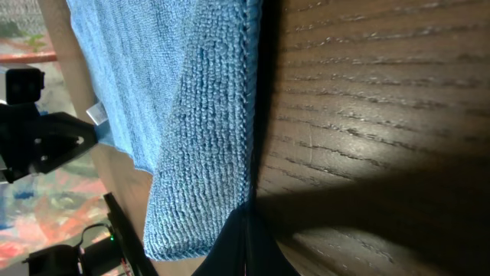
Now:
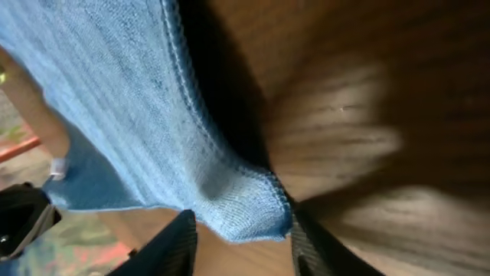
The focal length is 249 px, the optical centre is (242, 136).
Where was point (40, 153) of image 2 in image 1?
[53, 69]
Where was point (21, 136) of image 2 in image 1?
[41, 46]
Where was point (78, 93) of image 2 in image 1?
[104, 28]
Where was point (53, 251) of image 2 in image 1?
hidden
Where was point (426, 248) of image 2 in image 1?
out of view
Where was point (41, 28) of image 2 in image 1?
out of view
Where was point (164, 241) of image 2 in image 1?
on the gripper
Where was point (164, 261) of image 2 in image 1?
on the gripper
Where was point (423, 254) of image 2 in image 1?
out of view
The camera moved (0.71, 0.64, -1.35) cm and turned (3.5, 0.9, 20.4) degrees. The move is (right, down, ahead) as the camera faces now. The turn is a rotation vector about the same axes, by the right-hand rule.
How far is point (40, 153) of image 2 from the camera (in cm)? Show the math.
Same point in image 1: (53, 69)
Lens distortion: small
With the camera's turn undone = (53, 69) rotated by (-3.5, -0.9, -20.4) degrees = (39, 155)
Shift in y = 155 - 153 = 2 px, too small to triangulate
Estimated depth: about 101.2 cm
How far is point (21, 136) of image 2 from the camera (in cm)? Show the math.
Same point in image 1: (41, 46)
Lens distortion: small
With the camera's turn undone = (41, 46) rotated by (-3.5, -0.9, -20.4) degrees = (21, 137)
Shift in y = 137 - 136 = 1 px, too small to triangulate
Estimated depth: about 98.3 cm
